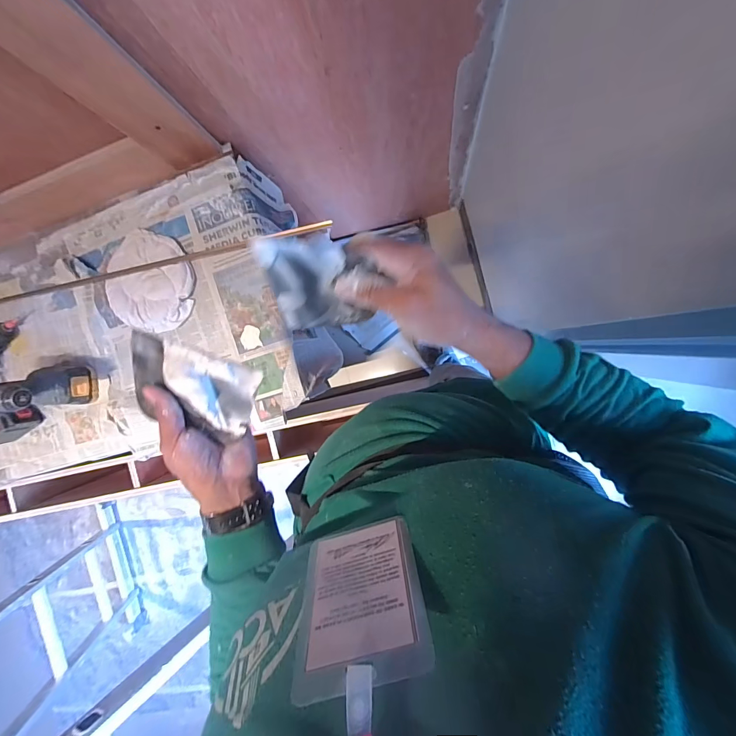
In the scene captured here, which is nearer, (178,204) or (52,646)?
(178,204)

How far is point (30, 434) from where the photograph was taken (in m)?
0.843

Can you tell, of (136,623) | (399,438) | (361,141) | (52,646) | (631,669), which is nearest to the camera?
(631,669)

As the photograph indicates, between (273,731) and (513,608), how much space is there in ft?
0.462

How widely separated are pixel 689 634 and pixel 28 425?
110.5 cm

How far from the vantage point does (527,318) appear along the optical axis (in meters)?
0.892

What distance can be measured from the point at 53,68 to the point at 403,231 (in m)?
1.066

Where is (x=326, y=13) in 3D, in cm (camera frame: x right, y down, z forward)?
(-5.8, -49.7, 50.9)

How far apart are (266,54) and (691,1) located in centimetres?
53.3

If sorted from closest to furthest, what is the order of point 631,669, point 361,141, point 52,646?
point 631,669 → point 361,141 → point 52,646

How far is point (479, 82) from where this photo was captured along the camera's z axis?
736mm

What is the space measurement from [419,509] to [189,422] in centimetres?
26.5

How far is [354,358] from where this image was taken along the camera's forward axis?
58.48 inches

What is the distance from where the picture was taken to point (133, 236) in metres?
0.744

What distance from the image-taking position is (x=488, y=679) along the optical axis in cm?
16.1

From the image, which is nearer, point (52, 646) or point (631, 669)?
point (631, 669)

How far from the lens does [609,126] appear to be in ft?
1.679

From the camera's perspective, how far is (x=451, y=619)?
0.610 feet

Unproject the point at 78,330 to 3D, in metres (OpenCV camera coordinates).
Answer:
(-0.629, -0.081, 0.790)

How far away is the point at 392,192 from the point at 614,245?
2.509 ft

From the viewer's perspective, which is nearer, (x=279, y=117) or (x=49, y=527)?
(x=279, y=117)

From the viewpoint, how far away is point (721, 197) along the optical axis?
0.407 metres

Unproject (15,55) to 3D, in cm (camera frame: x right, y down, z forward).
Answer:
(-42.3, -37.5, 43.6)
